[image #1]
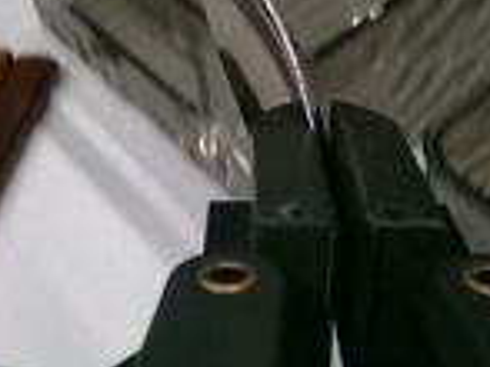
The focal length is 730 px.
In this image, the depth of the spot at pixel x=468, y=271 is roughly 7.0 centimetres.
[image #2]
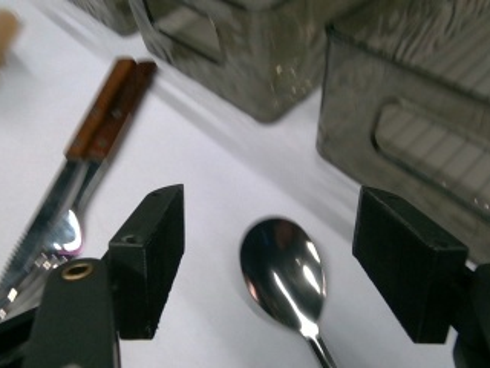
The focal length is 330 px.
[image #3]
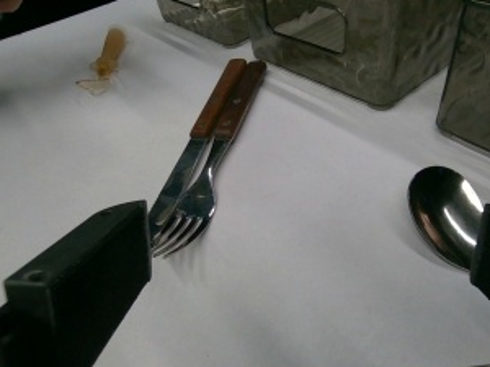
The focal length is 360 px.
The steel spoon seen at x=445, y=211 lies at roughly 15.2 centimetres from the camera.
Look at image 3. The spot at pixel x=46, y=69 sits 40.4 centimetres from the camera.
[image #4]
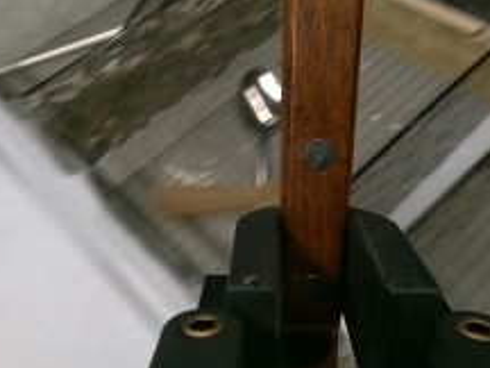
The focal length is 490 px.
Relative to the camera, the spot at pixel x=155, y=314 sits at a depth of 28.0 centimetres.
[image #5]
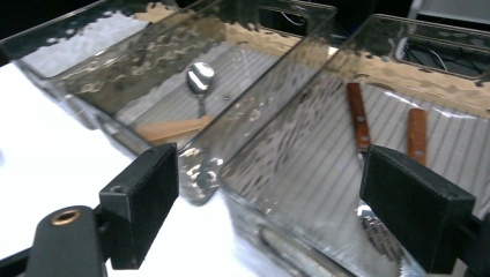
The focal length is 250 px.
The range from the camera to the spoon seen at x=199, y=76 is 31.8 centimetres.
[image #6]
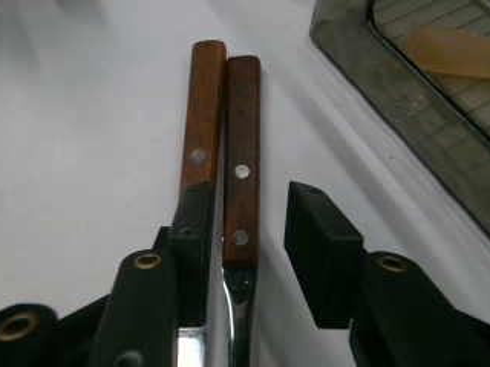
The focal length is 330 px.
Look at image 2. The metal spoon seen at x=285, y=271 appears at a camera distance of 15.1 centimetres.
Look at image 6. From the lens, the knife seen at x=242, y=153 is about 13.4 centimetres away.
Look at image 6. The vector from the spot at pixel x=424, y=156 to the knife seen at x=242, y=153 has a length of 7.3 centimetres.
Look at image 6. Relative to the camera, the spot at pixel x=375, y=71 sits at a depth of 14.1 centimetres.
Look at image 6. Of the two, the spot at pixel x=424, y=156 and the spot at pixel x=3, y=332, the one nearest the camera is the spot at pixel x=3, y=332.
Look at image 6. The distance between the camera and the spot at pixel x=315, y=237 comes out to 8.0 centimetres.
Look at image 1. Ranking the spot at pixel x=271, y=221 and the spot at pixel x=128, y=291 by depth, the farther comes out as the spot at pixel x=128, y=291.
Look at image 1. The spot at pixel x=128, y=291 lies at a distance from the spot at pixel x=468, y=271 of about 15.6 centimetres.
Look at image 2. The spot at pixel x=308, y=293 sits 14.7 centimetres from the camera.
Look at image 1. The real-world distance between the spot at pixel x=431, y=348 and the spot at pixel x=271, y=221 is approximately 2.0 centimetres.
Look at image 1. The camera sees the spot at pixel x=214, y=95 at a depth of 19.4 centimetres.
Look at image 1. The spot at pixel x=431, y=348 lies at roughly 7.1 centimetres from the camera.
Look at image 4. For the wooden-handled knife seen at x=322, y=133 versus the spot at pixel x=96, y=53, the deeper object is the spot at pixel x=96, y=53.
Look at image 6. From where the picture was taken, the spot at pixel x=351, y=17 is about 13.9 centimetres away.
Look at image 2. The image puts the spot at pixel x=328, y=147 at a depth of 18.3 centimetres.
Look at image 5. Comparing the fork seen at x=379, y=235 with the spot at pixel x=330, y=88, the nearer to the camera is the fork seen at x=379, y=235.
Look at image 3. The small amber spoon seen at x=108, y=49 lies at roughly 38.1 centimetres from the camera.
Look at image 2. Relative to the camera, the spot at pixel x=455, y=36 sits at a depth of 24.5 centimetres.
